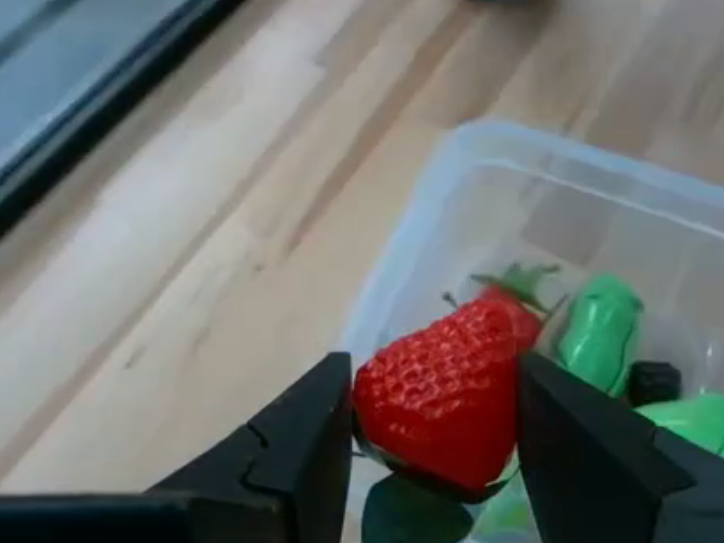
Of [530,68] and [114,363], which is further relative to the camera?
[530,68]

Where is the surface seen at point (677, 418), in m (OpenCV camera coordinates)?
(0.122, 0.057, 0.213)

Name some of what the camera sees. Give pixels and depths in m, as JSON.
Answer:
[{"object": "red toy strawberry", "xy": [443, 393], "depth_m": 0.096}]

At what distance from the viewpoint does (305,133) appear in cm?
33.7

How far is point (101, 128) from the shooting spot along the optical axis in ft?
1.125

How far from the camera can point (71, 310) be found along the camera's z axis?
29.7 cm

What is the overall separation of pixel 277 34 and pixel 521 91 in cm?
16.1

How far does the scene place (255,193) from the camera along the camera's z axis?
0.321 meters

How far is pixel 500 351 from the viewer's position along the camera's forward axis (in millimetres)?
101

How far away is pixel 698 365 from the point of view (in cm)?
25.7

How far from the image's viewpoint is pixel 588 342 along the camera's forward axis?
238mm

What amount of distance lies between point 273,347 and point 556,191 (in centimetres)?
17.1

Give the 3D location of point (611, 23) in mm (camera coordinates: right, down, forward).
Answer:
(161, -159, 362)

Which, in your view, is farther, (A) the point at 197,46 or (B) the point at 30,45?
(B) the point at 30,45

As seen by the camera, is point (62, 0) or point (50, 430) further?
point (62, 0)

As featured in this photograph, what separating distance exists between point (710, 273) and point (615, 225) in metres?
0.052

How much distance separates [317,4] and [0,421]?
308mm

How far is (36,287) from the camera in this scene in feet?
0.998
